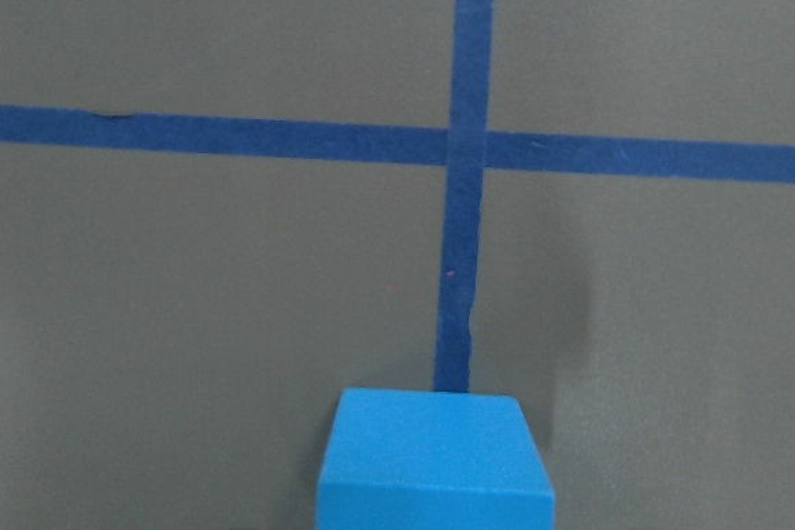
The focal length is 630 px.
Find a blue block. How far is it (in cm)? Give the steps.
Position in the image: (416, 460)
Edges: (325, 459), (539, 459)
Size in the image = 539 - 325 = 214 px
Real size ~ 4.4 cm
Distance = focal length * real size / size in the image = 630 * 4.4 / 214 = 13.0 cm
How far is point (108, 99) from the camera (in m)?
0.17
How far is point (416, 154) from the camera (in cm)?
17.1
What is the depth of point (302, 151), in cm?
17.2
